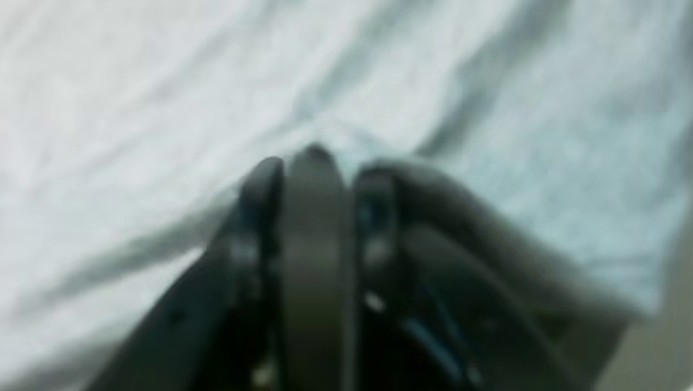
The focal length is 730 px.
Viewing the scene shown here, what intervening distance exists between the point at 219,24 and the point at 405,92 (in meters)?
0.078

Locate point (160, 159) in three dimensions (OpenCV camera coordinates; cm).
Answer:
(-6.5, -1.2, 26.3)

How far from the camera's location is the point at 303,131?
9.41 inches

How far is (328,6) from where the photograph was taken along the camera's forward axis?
245 millimetres

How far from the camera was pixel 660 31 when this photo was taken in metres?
0.194

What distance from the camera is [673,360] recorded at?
6.96 inches

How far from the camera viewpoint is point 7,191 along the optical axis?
0.292 meters

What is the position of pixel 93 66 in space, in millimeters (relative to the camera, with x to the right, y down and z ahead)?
(-95, -48, 285)

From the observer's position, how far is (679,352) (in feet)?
0.580

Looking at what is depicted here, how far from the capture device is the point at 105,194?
27.0 centimetres

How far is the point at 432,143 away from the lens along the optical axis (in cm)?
21.7

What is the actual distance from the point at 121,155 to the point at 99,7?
6.2 centimetres

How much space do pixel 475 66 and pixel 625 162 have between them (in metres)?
0.052

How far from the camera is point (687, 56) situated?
190mm

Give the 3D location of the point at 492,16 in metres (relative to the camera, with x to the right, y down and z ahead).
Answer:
(0.043, -0.052, 0.217)

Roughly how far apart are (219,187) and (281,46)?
52 millimetres
